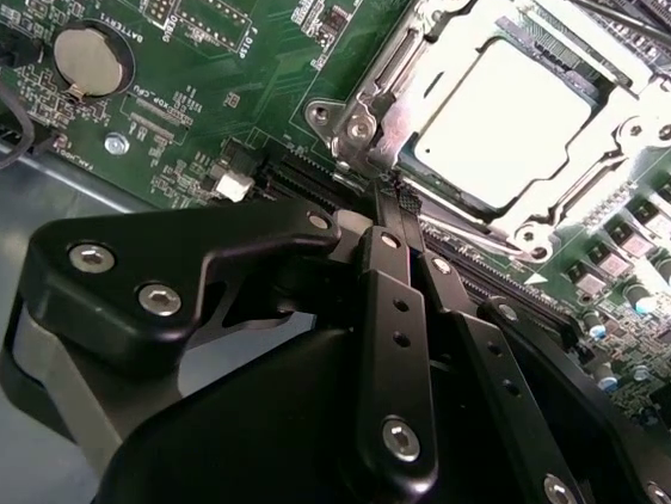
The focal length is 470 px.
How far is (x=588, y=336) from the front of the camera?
0.611 ft

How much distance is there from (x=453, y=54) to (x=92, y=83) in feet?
0.352

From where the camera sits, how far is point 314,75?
0.466 feet

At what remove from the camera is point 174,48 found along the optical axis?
0.140m

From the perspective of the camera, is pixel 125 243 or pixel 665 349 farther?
pixel 665 349

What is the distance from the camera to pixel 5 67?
148 mm

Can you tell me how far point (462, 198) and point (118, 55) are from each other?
11.7cm

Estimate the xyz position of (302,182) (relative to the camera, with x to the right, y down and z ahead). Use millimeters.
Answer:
(-11, -24, 159)

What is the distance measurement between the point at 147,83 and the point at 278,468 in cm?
12.8

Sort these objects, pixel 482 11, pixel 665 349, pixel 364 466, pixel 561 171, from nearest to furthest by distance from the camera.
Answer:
pixel 364 466
pixel 482 11
pixel 561 171
pixel 665 349

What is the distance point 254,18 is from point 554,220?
0.116 meters

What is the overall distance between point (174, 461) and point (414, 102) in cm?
11.4

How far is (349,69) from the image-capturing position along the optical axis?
0.140 meters

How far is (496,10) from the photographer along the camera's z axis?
122 mm

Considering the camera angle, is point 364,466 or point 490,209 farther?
point 490,209

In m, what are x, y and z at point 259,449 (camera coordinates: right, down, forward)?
(-0.010, 0.026, 0.063)

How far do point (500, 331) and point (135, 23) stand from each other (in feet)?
0.432

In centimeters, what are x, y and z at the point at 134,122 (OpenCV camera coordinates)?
(-6.6, -4.3, 15.5)

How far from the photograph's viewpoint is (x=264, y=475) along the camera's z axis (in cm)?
6.0

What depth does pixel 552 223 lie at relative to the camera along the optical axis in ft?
0.522

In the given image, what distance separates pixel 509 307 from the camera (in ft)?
0.394

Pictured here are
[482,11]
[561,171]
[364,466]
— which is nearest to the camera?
[364,466]
